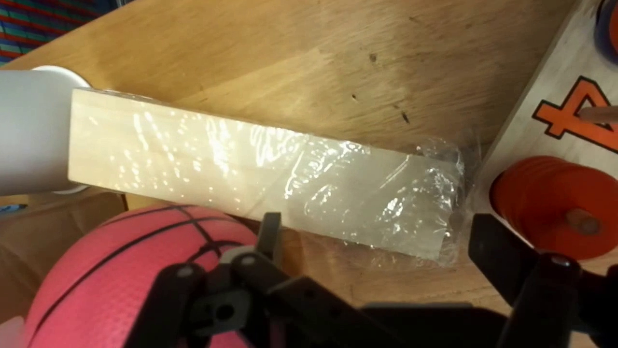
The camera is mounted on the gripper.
**Question:** How far is the surface at (597, 164) away from the surface at (264, 222)? Reply in plain English.
**Answer:** Roughly 16.2 cm.

**Question:** How far away from the viewer does the surface at (425, 72) sit? Reply in plain English.
**Answer:** The surface at (425, 72) sits about 18.6 cm away.

**Question:** Is the surface at (594, 143) or is the surface at (264, 222) the farther one from the camera? Reply in plain English.
**Answer:** I think the surface at (594, 143).

